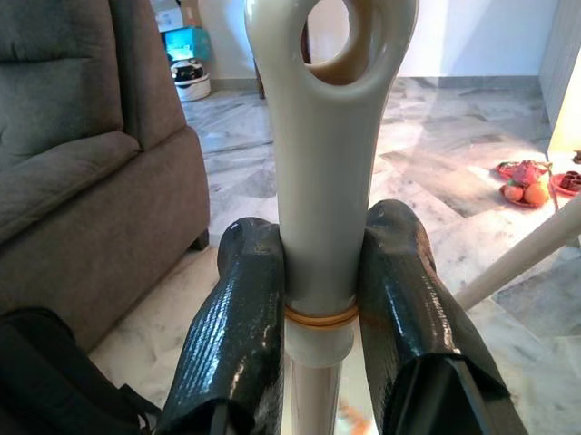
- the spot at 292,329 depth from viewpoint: 97 mm
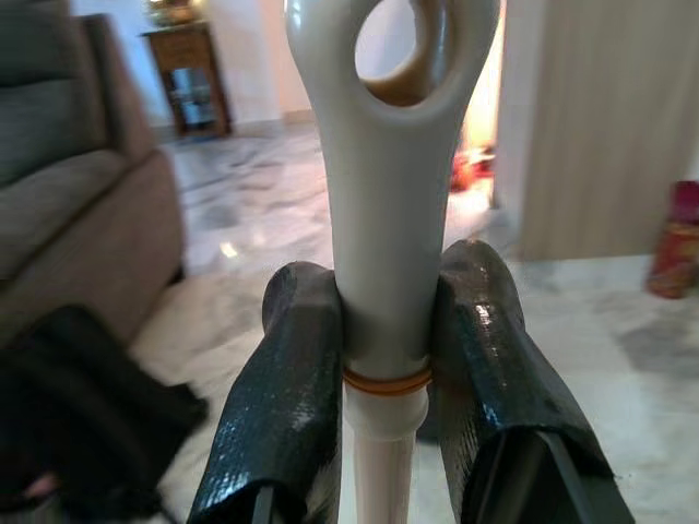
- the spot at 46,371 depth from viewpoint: 831 mm
